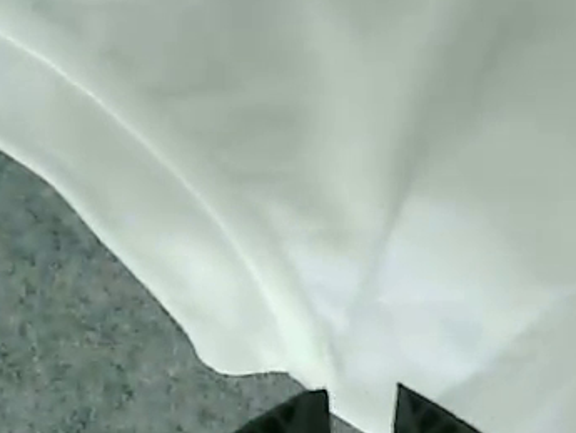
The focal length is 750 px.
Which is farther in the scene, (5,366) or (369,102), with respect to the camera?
(5,366)

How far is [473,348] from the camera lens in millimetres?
183

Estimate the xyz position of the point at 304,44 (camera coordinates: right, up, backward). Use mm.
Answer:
(4, 36, -162)

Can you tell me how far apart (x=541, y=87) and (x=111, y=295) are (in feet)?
0.365

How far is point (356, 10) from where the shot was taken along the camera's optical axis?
0.522 feet

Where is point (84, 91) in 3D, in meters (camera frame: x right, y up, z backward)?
(-0.043, 0.026, -0.170)

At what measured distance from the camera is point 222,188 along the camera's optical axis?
17.5cm

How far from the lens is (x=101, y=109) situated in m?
0.171

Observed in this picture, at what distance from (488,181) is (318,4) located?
0.053m

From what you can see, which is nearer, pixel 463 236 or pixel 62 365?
pixel 463 236

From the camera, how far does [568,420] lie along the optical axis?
0.186 meters

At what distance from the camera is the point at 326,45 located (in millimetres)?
162

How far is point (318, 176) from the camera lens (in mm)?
172

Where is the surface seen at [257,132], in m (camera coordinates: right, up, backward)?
(-0.006, 0.018, -0.170)

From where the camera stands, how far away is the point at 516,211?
17.0cm

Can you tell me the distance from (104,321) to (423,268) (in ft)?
0.260

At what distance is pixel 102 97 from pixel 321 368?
81mm

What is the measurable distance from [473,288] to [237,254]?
0.187 ft

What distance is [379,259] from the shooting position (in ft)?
0.585

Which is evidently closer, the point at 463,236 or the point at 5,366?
the point at 463,236

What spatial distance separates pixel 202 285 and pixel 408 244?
5.0 cm
